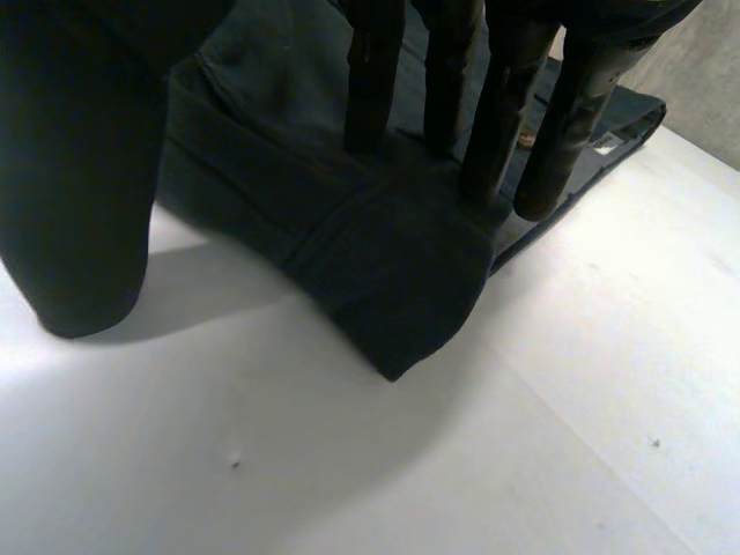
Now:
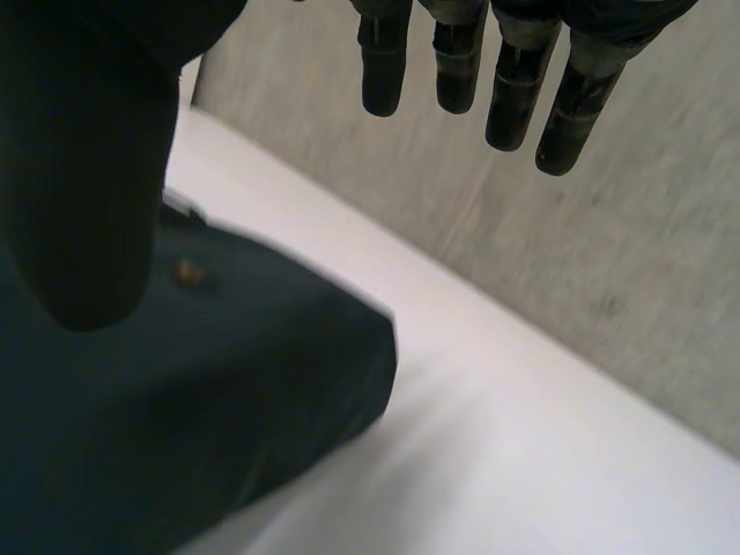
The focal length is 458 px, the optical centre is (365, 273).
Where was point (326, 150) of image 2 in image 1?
out of view
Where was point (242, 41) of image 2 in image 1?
out of view
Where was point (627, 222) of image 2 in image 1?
out of view
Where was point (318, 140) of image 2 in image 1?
out of view
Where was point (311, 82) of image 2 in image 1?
out of view
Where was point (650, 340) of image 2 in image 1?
out of view
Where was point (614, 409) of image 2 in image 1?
out of view
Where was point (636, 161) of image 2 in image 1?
out of view
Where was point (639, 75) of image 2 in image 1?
out of view
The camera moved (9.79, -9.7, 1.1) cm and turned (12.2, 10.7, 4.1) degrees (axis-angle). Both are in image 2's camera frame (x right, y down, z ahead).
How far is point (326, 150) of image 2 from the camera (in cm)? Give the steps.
Same point in image 1: out of view, so can't triangulate
Depth ≈ 70.9 cm
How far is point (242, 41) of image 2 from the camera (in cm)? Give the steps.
Same point in image 1: out of view, so can't triangulate
Depth ≈ 77.5 cm
